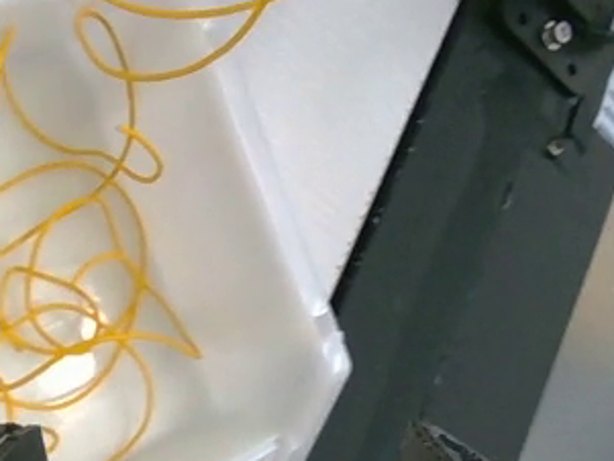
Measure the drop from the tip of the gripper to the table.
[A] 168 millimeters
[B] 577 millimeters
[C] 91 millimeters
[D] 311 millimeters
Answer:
A
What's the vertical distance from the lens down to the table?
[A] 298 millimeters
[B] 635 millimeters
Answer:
A
